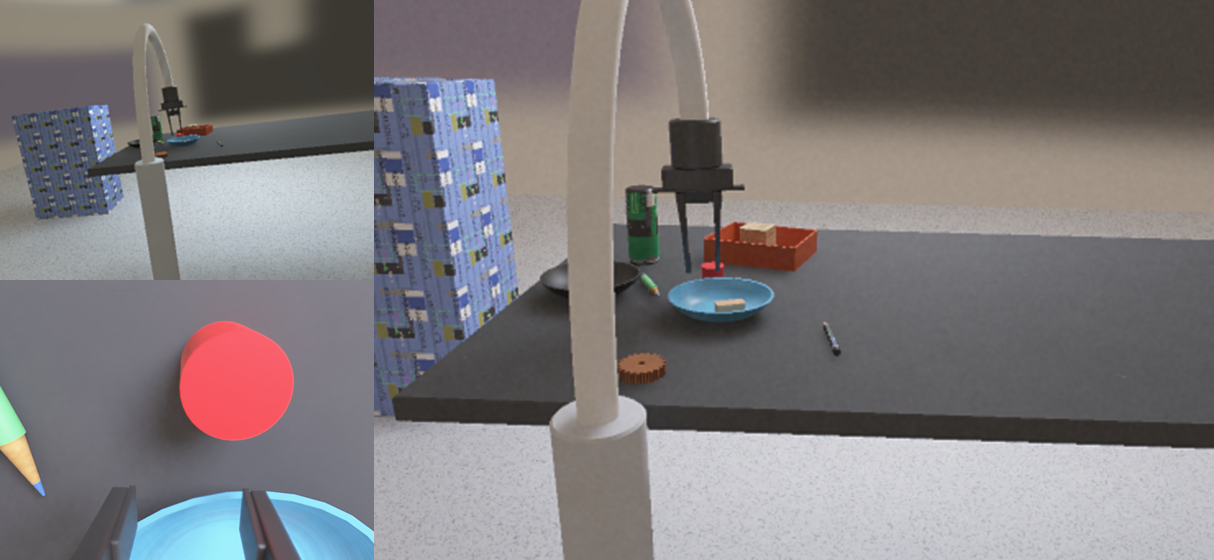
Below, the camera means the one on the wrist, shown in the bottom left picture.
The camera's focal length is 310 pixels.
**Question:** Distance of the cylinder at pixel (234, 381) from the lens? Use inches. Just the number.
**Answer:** 3.8

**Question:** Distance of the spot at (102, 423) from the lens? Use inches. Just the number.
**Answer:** 5.5

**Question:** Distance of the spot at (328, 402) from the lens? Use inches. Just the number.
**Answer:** 5.4

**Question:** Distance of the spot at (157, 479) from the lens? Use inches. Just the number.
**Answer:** 5.9

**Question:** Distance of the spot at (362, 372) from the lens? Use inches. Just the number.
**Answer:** 5.2

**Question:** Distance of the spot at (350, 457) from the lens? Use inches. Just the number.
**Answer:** 5.8

